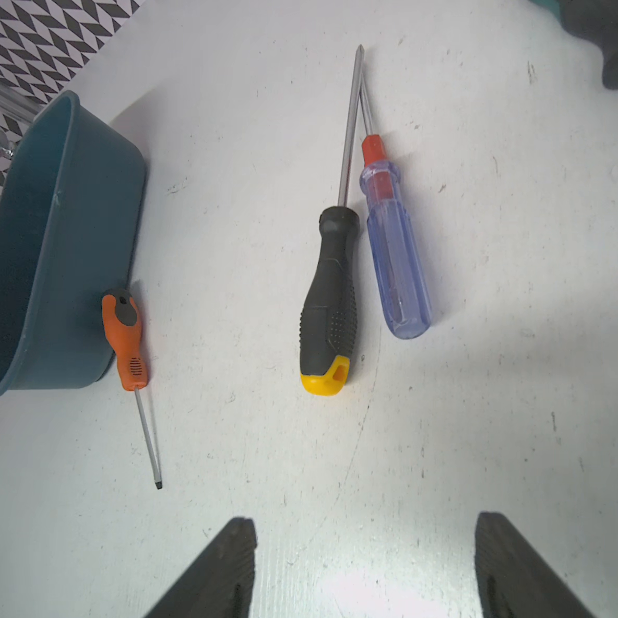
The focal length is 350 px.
### How should I move, left or right, to get my gripper in line with the orange-and-grey screwdriver?
left

### How far past the fingertips, in the pointing direction, is the orange-and-grey screwdriver (mm)?
185

